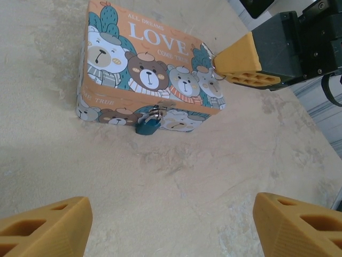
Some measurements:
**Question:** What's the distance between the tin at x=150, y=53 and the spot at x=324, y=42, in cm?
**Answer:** 16.8 cm

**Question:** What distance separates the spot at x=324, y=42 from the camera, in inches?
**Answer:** 6.8 in

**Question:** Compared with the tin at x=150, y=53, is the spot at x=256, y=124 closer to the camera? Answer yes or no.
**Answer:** No

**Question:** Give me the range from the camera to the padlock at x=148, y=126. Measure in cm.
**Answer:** 26.0 cm

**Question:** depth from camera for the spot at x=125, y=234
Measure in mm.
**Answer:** 208 mm

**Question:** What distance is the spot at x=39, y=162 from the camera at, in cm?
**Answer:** 19.9 cm

